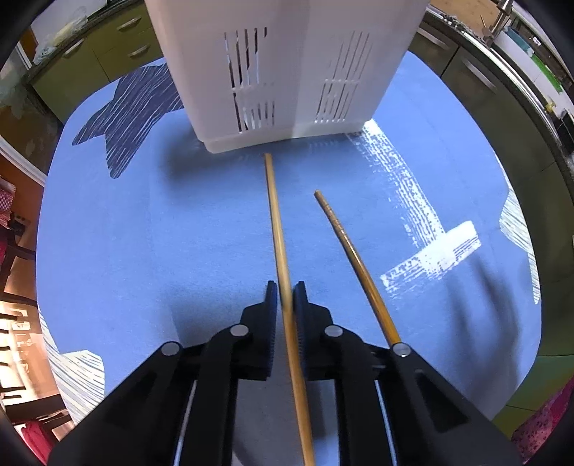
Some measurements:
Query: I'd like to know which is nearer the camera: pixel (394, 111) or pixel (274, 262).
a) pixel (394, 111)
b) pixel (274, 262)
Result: b
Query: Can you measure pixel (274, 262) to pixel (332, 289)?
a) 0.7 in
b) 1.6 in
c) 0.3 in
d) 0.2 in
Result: b
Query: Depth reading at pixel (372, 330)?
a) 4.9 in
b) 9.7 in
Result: a
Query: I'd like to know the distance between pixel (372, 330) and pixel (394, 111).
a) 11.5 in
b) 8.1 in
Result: b
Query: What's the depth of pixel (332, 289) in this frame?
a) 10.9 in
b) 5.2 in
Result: b
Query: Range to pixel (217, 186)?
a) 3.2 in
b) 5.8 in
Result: b
